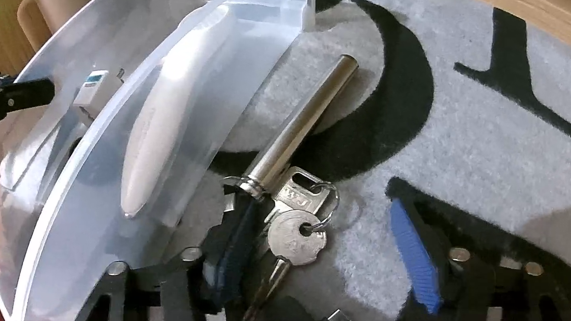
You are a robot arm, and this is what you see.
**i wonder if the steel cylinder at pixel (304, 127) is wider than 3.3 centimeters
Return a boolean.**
false

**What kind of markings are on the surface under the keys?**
Large, bold dark shapes

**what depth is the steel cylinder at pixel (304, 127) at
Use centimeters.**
Roughly 13.5 centimeters from the viewpoint.

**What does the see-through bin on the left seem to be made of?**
Plastic

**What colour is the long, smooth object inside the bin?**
White

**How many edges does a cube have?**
12

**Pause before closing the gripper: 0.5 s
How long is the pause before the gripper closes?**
0.5 s

